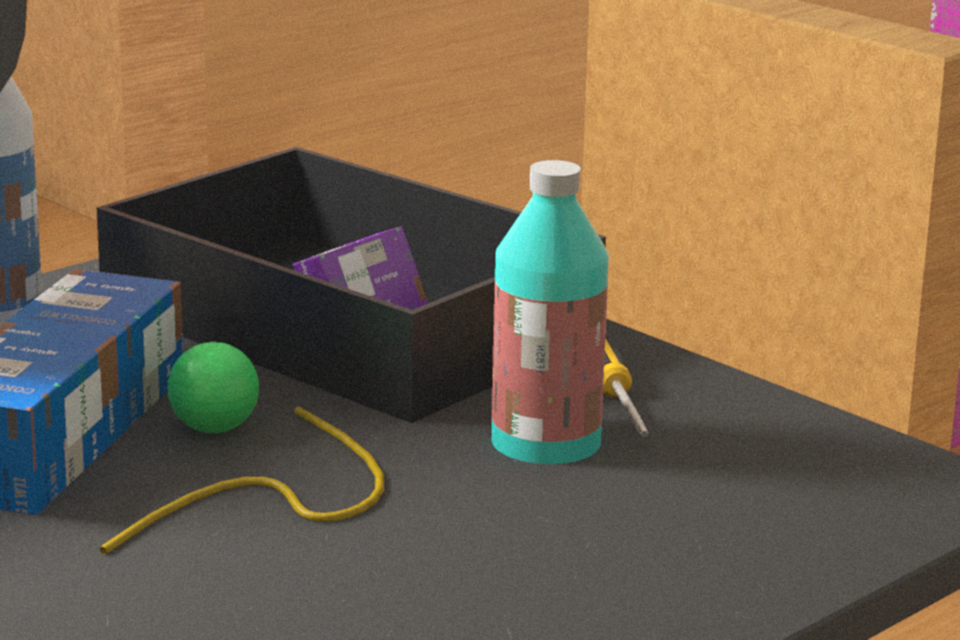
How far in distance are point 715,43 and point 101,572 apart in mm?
1654

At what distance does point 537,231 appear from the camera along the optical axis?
132.0 cm

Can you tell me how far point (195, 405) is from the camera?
136.3 centimetres

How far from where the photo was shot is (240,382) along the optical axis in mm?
1367

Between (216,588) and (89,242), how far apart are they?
8.461 ft

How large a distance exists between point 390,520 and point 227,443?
0.146 metres

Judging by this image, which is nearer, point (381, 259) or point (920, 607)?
point (920, 607)

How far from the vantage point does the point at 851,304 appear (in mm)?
2666

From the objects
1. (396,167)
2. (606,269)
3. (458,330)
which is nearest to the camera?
(606,269)

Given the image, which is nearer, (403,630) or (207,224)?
(403,630)

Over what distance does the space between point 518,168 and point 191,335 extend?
103.90 inches

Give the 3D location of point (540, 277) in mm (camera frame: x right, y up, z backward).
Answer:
(36, 25, -1316)

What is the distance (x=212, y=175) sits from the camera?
1636 mm

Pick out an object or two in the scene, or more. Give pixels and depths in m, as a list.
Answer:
- bottle (550, 325): 1.326 m

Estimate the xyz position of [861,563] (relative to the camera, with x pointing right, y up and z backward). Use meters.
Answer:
(0.215, -0.137, -1.247)

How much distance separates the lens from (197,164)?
380.8cm

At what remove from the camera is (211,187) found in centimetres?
163.9

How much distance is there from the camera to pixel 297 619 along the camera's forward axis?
3.858 ft
